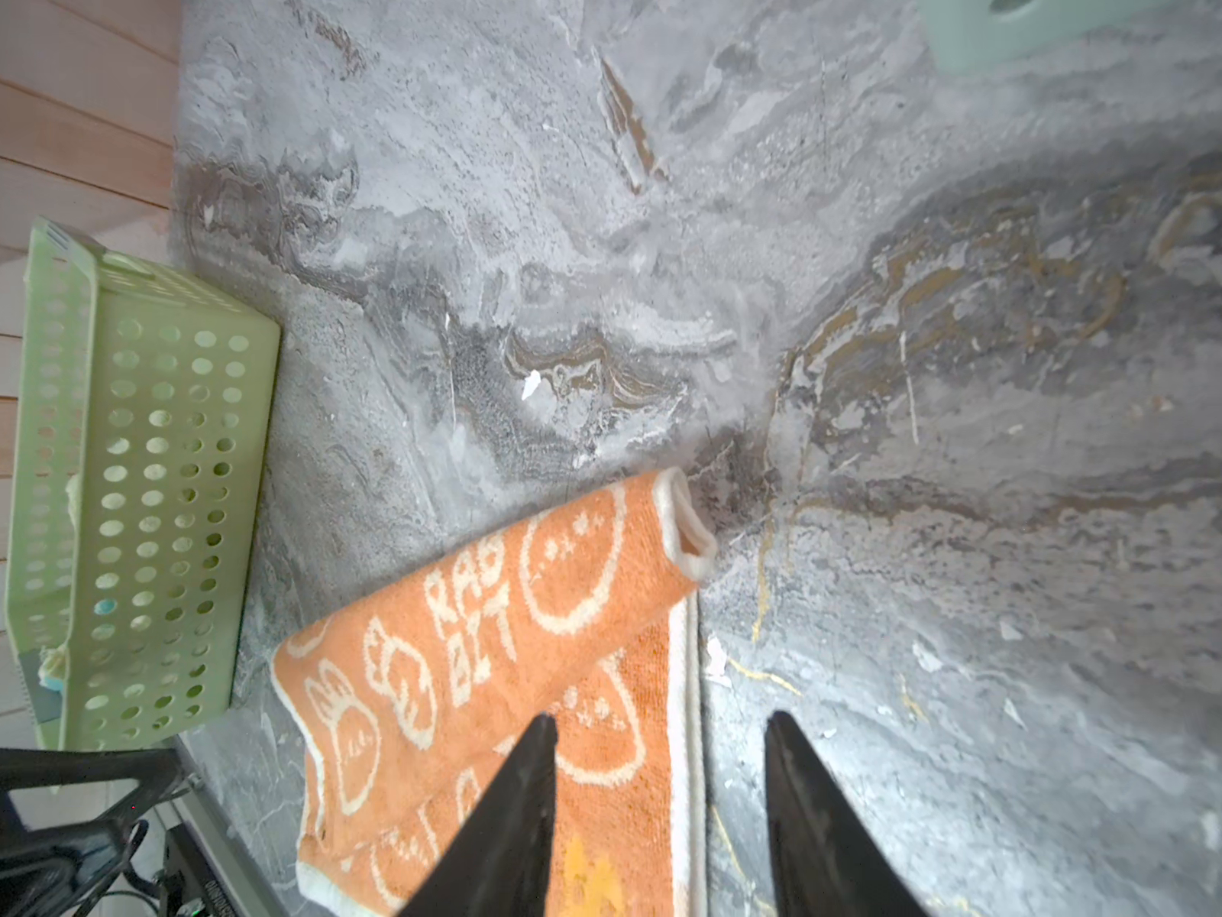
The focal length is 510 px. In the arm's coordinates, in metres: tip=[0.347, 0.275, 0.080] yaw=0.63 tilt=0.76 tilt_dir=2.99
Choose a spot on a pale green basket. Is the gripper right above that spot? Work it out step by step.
Pale green basket: pixel (147, 354)
Going straight down, the gripper lands at: (779, 644)
Error right in the picture ≈ -0.322 m
Error up in the picture ≈ 0.106 m
Picture right, in the arm's axes = (cos(yaw), sin(yaw)) = (cos(0.63), sin(0.63)) = (0.808, 0.589)
Picture up, in the arm's axes = (-sin(yaw), cos(yaw)) = (-0.589, 0.808)
Move = error right · picture right + error up · picture up = -0.322 · (0.808, 0.589) + 0.106 · (-0.589, 0.808) = (-0.323, -0.104) m
Target = tip + move = (0.347, 0.275) + (-0.323, -0.104) = (0.024, 0.171) m
Length of the move = √((-0.323)² + (-0.104)²) = 0.339 m
Lined up (within 0.02 m)? 0.339 ≥ 0.02, so no
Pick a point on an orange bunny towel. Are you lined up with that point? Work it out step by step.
Orange bunny towel: pixel (549, 619)
Going straight down, the gripper lands at: (779, 644)
Error right in the picture ≈ -0.064 m
Error up in the picture ≈ 0.004 m
Picture right, in the arm's axes = (cos(yaw), sin(yaw)) = (cos(0.63), sin(0.63)) = (0.808, 0.589)
Picture up, in the arm's axes = (-sin(yaw), cos(yaw)) = (-0.589, 0.808)
Move = error right · picture right + error up · picture up = -0.064 · (0.808, 0.589) + 0.004 · (-0.589, 0.808) = (-0.054, -0.034) m
Target = tip + move = (0.347, 0.275) + (-0.054, -0.034) = (0.293, 0.241) m
Length of the move = √((-0.054)² + (-0.034)²) = 0.064 m
Lined up (within 0.02 m)? 0.064 ≥ 0.02, so no
